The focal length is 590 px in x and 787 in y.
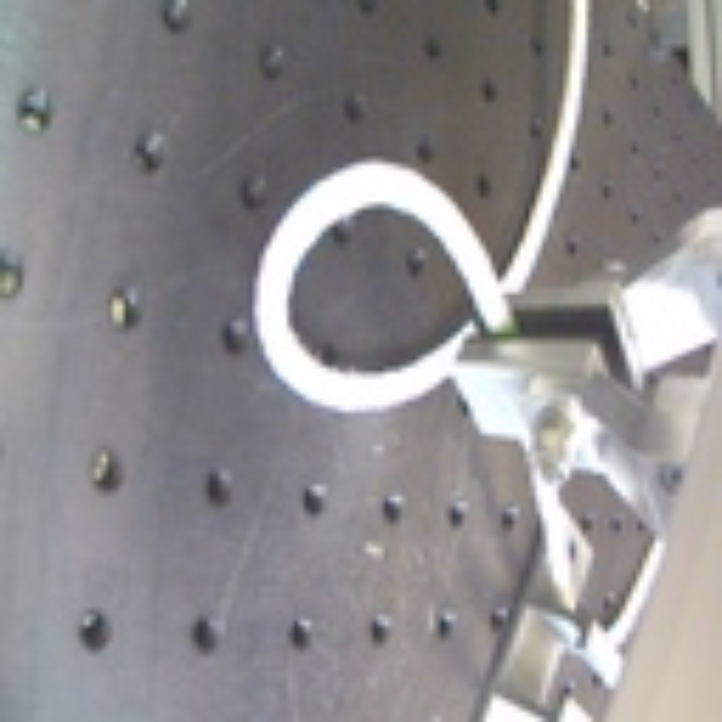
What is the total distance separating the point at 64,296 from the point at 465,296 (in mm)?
105

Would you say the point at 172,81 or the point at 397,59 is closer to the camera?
the point at 172,81

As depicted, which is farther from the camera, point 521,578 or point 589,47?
point 589,47

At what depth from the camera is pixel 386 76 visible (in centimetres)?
14.7

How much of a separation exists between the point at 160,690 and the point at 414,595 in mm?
69

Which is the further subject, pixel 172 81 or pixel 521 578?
pixel 521 578

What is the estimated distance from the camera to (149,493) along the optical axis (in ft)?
0.362

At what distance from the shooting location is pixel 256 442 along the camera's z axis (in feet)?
0.409

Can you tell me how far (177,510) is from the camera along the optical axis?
0.114 meters

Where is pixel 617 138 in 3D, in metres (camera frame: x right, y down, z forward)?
(0.108, -0.068, 0.222)

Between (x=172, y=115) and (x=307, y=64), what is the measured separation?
3.6cm

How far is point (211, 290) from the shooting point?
0.389 feet

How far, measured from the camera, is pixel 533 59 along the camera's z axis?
18.7 cm

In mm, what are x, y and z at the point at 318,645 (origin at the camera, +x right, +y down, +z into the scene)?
(-9, 51, 133)

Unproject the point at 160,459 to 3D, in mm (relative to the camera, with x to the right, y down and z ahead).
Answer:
(-38, 15, 112)

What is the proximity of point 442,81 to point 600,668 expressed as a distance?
142mm

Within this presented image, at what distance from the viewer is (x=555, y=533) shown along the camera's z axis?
0.177 metres

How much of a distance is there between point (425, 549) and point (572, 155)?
12.1 centimetres

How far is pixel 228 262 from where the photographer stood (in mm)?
121

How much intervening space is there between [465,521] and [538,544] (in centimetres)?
3.7

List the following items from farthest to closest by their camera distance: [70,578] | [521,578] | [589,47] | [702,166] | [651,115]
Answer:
1. [702,166]
2. [651,115]
3. [589,47]
4. [521,578]
5. [70,578]

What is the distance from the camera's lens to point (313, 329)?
0.133m

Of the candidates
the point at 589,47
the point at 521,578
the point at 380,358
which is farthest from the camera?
the point at 589,47
